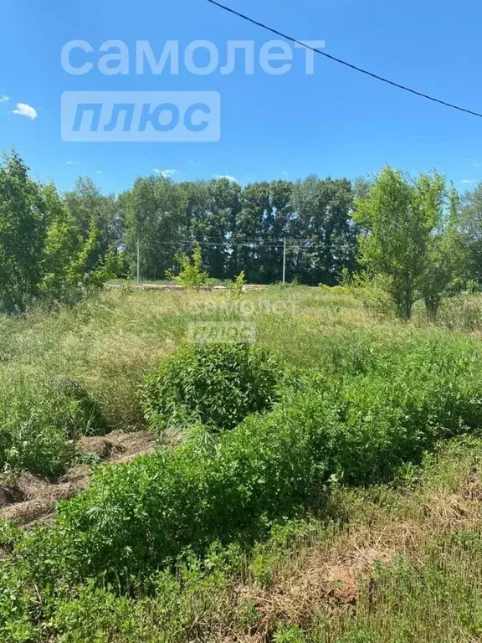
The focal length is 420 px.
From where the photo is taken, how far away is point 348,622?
2.13 metres

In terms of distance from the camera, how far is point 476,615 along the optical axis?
214cm

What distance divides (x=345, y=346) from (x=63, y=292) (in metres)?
8.96

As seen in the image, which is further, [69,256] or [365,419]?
[69,256]

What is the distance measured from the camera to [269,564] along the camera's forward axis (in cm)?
248

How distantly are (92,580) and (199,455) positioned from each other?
43.1 inches

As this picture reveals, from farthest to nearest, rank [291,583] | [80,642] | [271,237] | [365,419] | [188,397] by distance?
[271,237] > [188,397] > [365,419] > [291,583] > [80,642]

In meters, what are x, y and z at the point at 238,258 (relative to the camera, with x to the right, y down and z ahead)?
(-0.25, -7.48, 49.31)

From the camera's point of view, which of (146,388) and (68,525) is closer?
(68,525)

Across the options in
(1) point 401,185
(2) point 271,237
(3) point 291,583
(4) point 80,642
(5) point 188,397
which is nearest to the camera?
(4) point 80,642

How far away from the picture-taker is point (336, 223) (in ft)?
164

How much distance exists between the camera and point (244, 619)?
2.13 m

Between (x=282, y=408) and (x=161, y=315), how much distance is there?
4.99m

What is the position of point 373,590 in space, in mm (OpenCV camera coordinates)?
(763, 1548, 2396)

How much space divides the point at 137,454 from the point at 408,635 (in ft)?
9.53

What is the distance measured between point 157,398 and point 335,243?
1858 inches

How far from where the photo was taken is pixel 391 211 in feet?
38.8

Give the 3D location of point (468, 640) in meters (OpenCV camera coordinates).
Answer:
(1.11, 1.56, 2.04)

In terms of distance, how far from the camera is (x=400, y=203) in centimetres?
1175

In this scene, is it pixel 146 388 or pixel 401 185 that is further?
pixel 401 185

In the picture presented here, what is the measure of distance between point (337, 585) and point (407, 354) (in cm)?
393

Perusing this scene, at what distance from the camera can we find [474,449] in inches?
154

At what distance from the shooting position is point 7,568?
240cm
